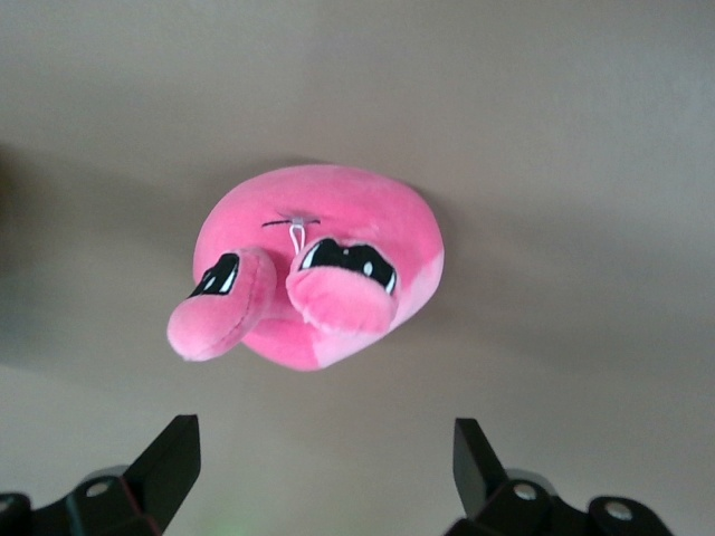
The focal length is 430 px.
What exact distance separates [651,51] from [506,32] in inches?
4.23

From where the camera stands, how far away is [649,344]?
1.325 ft

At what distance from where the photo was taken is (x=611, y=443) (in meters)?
0.449

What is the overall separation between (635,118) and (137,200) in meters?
0.426

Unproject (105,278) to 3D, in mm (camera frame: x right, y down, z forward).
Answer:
(-254, 9, 427)

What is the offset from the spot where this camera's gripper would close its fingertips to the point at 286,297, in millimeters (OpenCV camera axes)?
(-30, -45, 73)

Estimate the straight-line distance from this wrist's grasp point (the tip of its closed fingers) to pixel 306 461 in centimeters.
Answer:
37.1

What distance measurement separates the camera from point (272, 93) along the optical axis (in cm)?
35.0

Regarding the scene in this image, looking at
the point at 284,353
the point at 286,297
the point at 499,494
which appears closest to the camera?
the point at 499,494

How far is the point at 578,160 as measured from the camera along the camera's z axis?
349mm

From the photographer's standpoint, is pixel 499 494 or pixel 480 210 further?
pixel 480 210

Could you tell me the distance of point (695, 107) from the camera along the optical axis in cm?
32.7

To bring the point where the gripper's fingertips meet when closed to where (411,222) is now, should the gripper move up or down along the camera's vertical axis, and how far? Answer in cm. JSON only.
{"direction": "up", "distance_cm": 9.2}

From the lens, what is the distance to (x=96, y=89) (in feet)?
1.181

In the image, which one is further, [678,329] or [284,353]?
[678,329]

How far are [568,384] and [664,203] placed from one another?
0.621 feet

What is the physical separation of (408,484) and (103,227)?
42.3 centimetres

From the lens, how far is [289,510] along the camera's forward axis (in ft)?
1.731

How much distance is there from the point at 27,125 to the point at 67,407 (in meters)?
0.313

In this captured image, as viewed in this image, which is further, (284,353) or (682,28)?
(682,28)

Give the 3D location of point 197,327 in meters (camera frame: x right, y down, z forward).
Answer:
(-0.075, 0.027, 0.198)

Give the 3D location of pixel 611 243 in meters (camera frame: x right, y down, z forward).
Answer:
(0.217, -0.022, 0.371)

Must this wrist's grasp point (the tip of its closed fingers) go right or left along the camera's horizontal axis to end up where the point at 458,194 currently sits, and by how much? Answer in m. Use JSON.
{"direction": "right", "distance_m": 0.094}

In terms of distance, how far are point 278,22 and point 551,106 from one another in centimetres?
22.1

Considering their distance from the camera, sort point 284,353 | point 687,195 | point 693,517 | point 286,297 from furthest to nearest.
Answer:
point 693,517 > point 687,195 > point 284,353 > point 286,297

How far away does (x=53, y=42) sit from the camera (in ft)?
1.146

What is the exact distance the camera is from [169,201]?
15.42 inches
